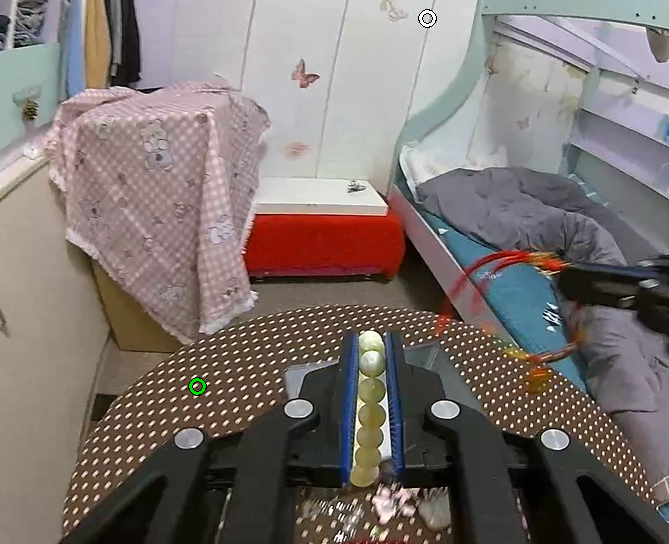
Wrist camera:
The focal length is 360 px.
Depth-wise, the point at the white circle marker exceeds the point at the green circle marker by 96 centimeters.
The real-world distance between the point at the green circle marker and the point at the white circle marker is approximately 168 centimeters.
